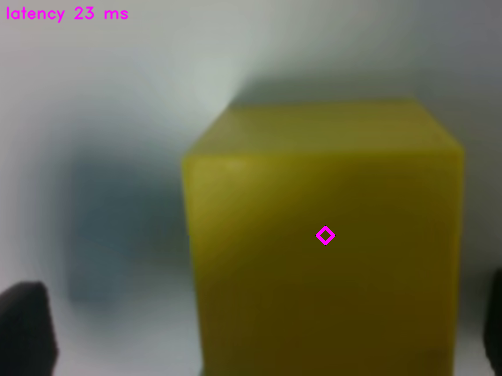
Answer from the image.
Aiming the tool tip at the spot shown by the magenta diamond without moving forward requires 0.010 meters to the right and 0.027 meters up.
